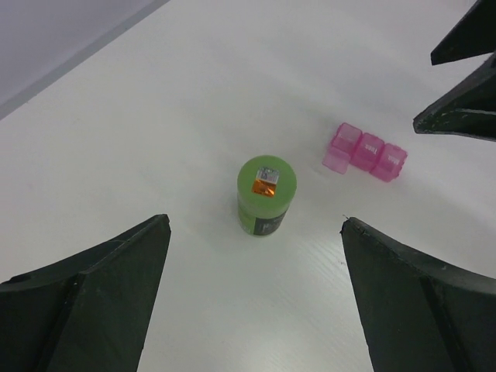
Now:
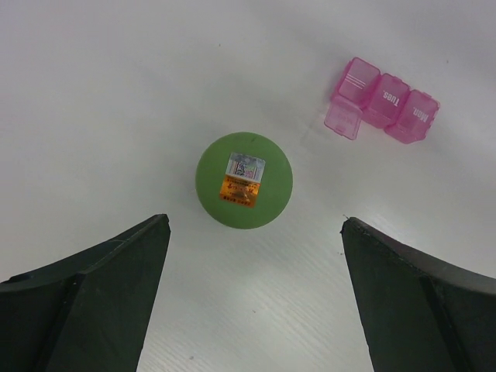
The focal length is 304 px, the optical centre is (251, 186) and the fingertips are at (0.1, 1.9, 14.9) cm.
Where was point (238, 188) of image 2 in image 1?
[263, 186]
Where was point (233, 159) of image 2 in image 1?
[260, 170]
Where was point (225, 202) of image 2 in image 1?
[255, 194]
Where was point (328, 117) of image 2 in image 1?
[325, 159]
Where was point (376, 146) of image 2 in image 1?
[364, 183]
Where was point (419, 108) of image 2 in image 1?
[392, 155]
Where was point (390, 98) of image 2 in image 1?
[370, 149]
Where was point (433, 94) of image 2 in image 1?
[402, 146]
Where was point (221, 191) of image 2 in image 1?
[253, 188]
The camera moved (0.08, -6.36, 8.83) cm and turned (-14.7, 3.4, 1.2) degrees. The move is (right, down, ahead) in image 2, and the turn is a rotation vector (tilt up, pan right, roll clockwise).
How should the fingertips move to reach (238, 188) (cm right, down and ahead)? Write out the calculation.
In image 1: (263, 186)
Lens distortion: small
Without the rotation = (263, 186) rotated by (14.7, -3.4, -1.2) degrees = (244, 106)
Parallax in y = 106 - 188 = -82 px
Pixels from centre = 106 - 186 = -80 px
Depth = (focal length * move down - pixels from centre * move ahead) / parallax = (304 * (-6.36) - (-80) * 8.83) / (-82) = (-1933.44 - (-706.4)) / (-82) = -1227.04 / (-82) = 15.0 cm
Right of the camera = (x - centre x) * depth / focal length = (238 - 251) * 15.0 / 304 = -0.6 cm
Down from the camera = (y - centre y) * depth / focal length = (188 - 186) * 15.0 / 304 = 0.1 cm
Offset = (right, down, depth) - fingertips = (-0.6, 0.1, 15.0) - (0.1, 1.9, 14.9) = (-0.7, -1.8, 0.1) cm
Between the fingers? maybe
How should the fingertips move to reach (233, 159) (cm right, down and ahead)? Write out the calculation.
In image 1: (260, 170)
Lens distortion: small
Without the rotation = (260, 170) rotated by (14.7, -3.4, -1.2) degrees = (241, 89)
Parallax in y = 89 - 159 = -70 px
Pixels from centre = 89 - 186 = -97 px
Depth = (focal length * move down - pixels from centre * move ahead) / parallax = (304 * (-6.36) - (-97) * 8.83) / (-70) = (-1933.44 - (-856.51)) / (-70) = -1076.93 / (-70) = 15.4 cm
Right of the camera = (x - centre x) * depth / focal length = (233 - 251) * 15.4 / 304 = -0.9 cm
Down from the camera = (y - centre y) * depth / focal length = (159 - 186) * 15.4 / 304 = -1.4 cm
Offset = (right, down, depth) - fingertips = (-0.9, -1.4, 15.4) - (0.1, 1.9, 14.9) = (-1.0, -3.3, 0.5) cm
Between the fingers? no
